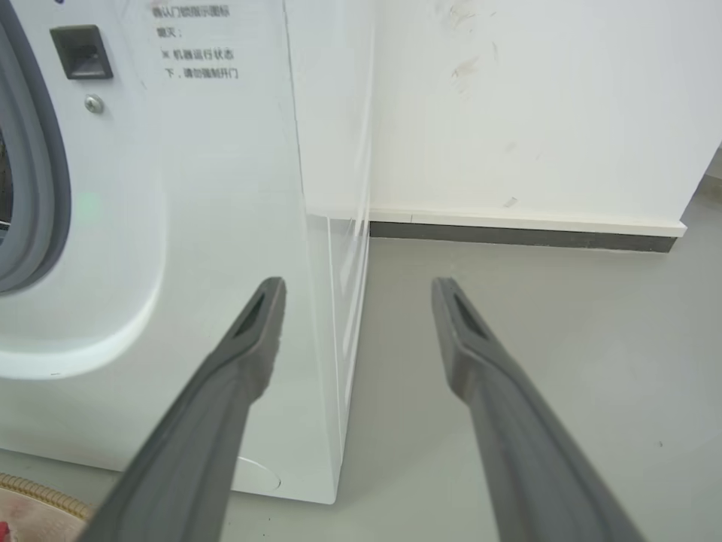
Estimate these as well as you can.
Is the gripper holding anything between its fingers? No, nothing
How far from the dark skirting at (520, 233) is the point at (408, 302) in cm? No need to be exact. 32
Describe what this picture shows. Two grey gripper fingers point toward the lower corner of a white front-loading machine with a round door, standing on a grey floor near a white wall.
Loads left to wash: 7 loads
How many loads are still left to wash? 7 loads
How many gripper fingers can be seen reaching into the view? Two
